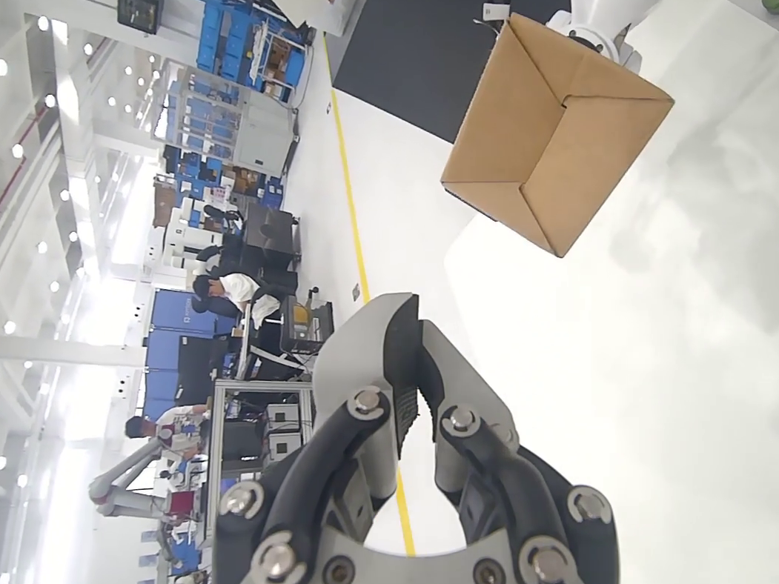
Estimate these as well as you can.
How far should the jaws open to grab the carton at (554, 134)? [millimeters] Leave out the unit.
82
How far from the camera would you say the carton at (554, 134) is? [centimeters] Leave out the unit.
16.8
